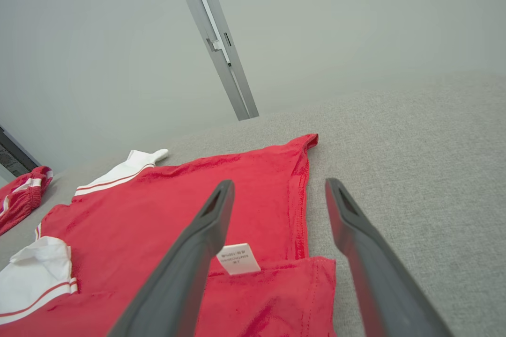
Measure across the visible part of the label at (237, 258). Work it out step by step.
True span ~ 2.6 cm
Opposite edges: (219, 261), (254, 256)
Span in the image = sqrt((254 - 219)**2 + (261 - 256)**2) = 35 px
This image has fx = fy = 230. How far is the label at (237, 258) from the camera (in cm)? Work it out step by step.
Depth = focal length * true span / span in the image = 230 * 2.6 / 35 = 17.1 cm
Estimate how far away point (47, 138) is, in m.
0.912
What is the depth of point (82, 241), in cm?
29.3
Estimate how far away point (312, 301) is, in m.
0.146
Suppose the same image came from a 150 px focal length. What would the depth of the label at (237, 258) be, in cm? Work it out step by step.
Depth = focal length * true span / span in the image = 150 * 2.6 / 35 = 11.1 cm
